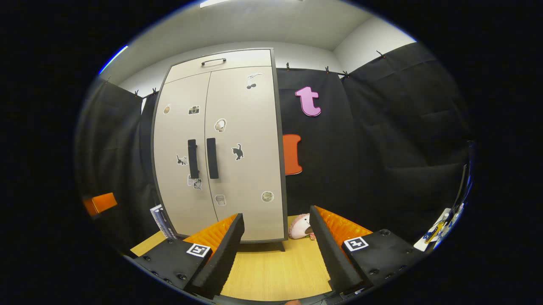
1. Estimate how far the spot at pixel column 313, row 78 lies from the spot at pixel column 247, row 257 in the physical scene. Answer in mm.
about 1549 millimetres
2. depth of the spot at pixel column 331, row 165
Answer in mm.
about 999 millimetres
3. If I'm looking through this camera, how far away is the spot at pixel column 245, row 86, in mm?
about 455 millimetres
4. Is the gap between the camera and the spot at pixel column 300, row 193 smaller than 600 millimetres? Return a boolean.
false
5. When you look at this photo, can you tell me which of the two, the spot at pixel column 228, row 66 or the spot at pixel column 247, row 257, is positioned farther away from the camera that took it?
the spot at pixel column 247, row 257
